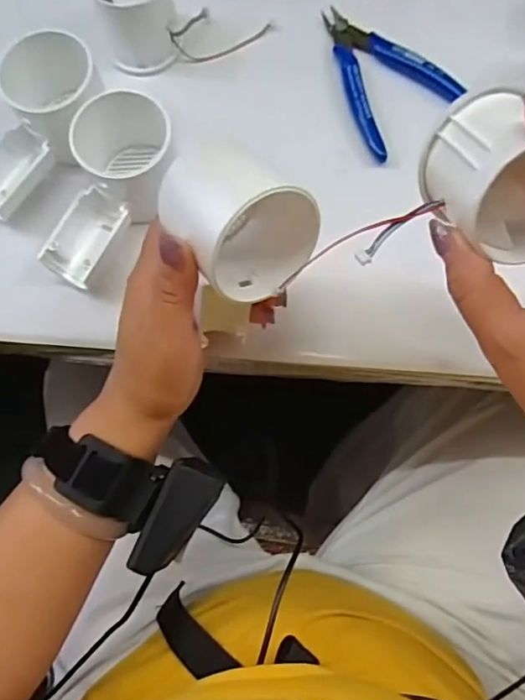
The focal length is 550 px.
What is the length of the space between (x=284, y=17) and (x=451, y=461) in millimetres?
371

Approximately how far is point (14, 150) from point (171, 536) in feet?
0.894

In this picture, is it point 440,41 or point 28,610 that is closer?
point 28,610

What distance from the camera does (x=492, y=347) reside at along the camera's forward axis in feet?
0.742

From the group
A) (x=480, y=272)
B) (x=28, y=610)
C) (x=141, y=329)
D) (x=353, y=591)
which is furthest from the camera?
(x=353, y=591)

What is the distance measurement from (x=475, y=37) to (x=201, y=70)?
0.643 ft

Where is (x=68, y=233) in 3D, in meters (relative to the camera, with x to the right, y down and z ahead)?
(-0.122, -0.071, 0.362)

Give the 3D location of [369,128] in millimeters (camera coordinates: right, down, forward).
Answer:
(73, -148, 391)

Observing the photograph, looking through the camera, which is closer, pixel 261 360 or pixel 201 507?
pixel 201 507

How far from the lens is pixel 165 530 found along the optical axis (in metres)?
0.313

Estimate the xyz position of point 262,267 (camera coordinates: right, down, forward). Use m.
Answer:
(0.000, -0.041, 0.290)

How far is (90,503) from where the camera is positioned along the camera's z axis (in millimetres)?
294

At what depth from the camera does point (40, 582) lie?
12.23 inches

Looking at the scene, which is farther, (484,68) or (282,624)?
(484,68)

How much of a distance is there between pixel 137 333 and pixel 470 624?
1.062ft

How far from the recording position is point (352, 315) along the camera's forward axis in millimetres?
355

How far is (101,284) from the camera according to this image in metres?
0.361

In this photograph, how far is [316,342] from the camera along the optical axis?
36.2 centimetres

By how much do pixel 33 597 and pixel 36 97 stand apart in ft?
0.993

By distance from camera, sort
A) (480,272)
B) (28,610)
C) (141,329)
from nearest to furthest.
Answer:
(480,272)
(141,329)
(28,610)

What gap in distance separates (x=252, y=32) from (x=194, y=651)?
431 mm

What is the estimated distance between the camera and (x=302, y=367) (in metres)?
0.364

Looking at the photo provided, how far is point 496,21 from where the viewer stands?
1.365 ft
